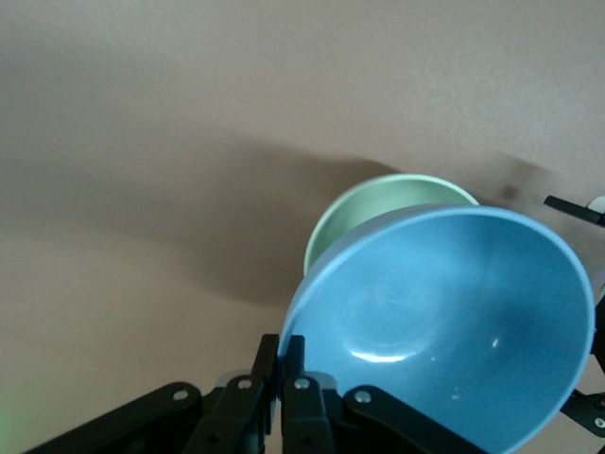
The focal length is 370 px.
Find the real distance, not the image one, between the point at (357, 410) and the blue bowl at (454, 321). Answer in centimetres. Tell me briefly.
Close to 11 centimetres.
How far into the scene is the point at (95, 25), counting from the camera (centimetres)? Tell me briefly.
Around 24 centimetres.
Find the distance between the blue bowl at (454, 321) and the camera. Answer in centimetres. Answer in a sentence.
The camera is 20 centimetres from the blue bowl at (454, 321).
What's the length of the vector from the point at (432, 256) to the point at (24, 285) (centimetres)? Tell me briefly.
~34 centimetres
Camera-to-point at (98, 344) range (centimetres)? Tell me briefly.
Estimated at 34 centimetres.
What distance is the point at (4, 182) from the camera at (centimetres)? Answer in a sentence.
The point at (4, 182) sits about 28 centimetres away.
